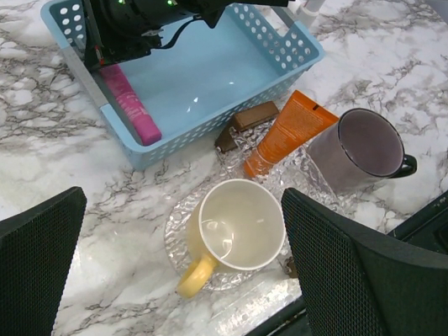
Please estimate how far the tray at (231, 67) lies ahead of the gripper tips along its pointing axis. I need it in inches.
Only counting the approach direction, the tray at (231, 67) is forward of the fingertip plane by 13.1 in.
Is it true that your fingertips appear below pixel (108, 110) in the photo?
Yes.
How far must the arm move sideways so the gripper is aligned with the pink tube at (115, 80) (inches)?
The side offset from the fingertips to the pink tube at (115, 80) works out to 3.8 in left.
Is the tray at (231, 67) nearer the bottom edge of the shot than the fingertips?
No.
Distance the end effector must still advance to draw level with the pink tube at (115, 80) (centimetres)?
Ignoring sideways offset, the pink tube at (115, 80) is ahead of the fingertips along the gripper's pointing direction by 25.2 cm.
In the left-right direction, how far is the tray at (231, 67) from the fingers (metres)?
Lining my fingers up with the tray at (231, 67) takes a sideways move of 0.057 m right.
